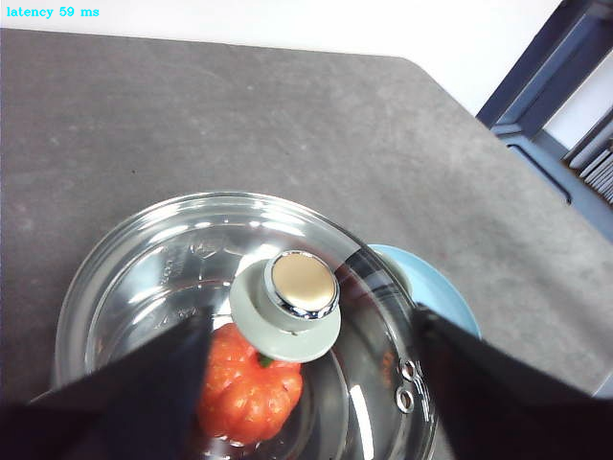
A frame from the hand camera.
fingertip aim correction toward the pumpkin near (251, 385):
4.1 centimeters to the left, then 12.4 centimeters down.
